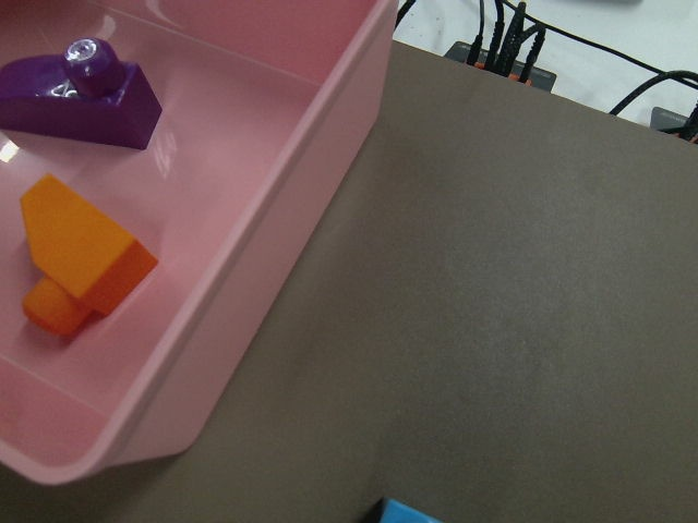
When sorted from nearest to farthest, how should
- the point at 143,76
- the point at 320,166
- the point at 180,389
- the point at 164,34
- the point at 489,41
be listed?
the point at 180,389 → the point at 320,166 → the point at 143,76 → the point at 164,34 → the point at 489,41

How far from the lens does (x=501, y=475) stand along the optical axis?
22.7 cm

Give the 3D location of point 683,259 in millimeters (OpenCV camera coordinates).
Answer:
(177, 0, 268)

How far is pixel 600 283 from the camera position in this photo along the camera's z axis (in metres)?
0.262

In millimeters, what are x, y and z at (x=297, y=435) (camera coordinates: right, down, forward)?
(-25, 81, 234)

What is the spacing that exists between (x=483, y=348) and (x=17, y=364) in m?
0.230

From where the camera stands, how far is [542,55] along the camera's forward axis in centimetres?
46.4

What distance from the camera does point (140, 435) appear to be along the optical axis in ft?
0.530

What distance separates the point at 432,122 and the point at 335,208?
8.3 centimetres

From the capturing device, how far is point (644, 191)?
0.284 meters

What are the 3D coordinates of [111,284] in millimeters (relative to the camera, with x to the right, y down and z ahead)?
(-115, 12, 244)

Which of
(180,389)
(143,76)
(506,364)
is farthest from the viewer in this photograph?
(143,76)

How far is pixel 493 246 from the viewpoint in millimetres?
271

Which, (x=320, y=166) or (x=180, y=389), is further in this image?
(x=320, y=166)

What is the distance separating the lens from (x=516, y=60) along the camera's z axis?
0.429 meters

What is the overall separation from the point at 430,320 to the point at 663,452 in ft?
0.396

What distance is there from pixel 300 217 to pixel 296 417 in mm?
94

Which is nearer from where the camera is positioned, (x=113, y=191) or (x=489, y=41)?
(x=113, y=191)

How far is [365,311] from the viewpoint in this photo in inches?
10.13

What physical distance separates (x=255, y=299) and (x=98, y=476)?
0.109 meters

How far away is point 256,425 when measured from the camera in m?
0.236

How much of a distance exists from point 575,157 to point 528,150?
0.027m

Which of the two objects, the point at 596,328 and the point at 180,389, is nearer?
the point at 180,389
